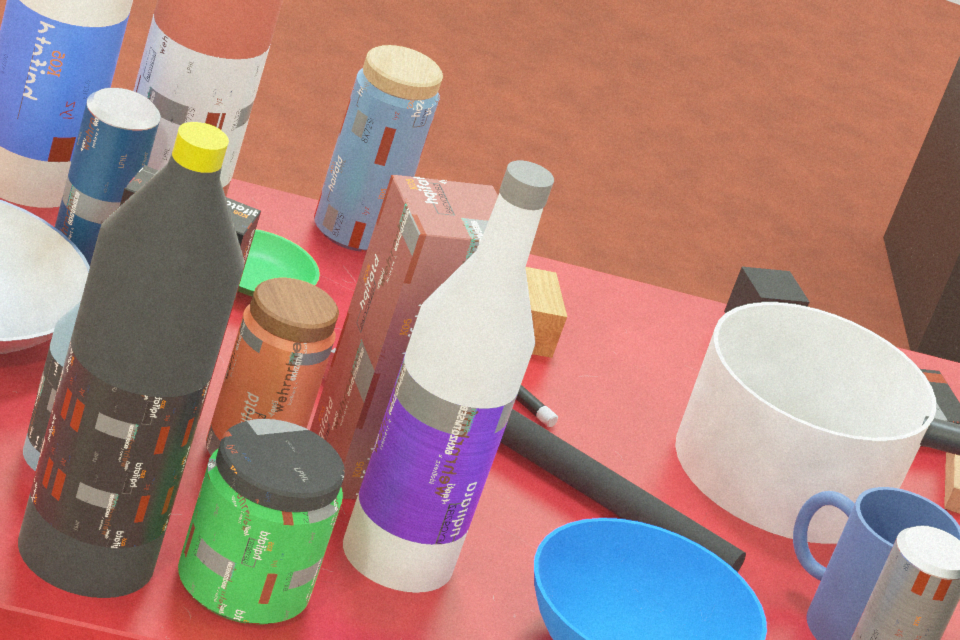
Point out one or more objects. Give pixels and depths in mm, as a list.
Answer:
- jar [377, 141]: 2254 mm

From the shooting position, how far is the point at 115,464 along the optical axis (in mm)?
1807

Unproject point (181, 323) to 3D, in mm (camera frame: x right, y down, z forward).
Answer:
(-175, 2, 1758)

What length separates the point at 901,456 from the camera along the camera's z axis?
84.12 inches

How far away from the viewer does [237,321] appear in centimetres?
217.6

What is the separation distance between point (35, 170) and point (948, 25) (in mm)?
3325

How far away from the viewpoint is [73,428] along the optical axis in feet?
5.93

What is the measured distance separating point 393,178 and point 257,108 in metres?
2.35

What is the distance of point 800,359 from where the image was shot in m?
2.26

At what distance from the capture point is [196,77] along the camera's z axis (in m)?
2.18

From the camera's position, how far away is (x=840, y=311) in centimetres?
429.4

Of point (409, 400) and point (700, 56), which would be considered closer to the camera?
point (409, 400)

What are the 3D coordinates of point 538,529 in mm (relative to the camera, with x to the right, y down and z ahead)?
(40, 144, 2065)

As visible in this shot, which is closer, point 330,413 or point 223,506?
point 223,506

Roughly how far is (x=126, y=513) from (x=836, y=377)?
65.3 cm

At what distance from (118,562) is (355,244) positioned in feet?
1.68

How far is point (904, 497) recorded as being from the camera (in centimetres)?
205.6
